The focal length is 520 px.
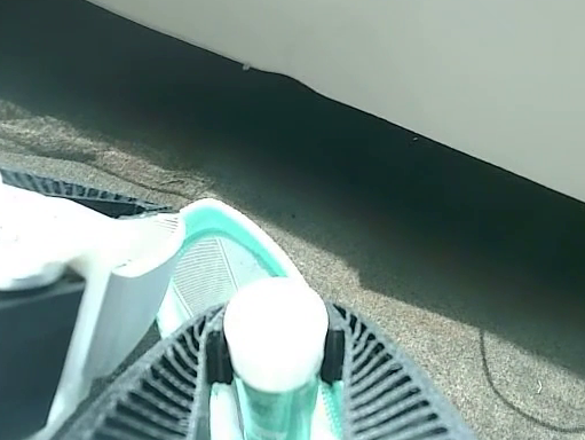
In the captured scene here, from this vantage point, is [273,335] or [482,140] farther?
[482,140]

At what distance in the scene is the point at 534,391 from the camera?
1.103 ft

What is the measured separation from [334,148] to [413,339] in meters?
0.183

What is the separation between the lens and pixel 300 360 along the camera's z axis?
11.4cm

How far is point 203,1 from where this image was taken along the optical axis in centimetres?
47.6

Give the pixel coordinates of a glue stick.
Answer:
[270, 405]

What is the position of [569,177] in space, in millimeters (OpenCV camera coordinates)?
(209, -32, 397)

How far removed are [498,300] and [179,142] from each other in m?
0.292

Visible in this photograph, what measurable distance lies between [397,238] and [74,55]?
376mm

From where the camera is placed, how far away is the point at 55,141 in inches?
18.29

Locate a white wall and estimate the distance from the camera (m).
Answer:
(479,68), 0.373 m

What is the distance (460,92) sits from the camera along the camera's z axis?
397 mm

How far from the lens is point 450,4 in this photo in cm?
35.0

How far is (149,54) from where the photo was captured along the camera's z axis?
0.531 m

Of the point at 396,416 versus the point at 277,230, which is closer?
the point at 396,416

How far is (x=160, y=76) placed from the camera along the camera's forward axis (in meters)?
0.513

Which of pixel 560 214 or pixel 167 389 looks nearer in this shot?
pixel 167 389

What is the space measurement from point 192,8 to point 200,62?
0.051 metres

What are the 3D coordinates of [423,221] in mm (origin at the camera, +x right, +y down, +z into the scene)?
(103, 1, 412)
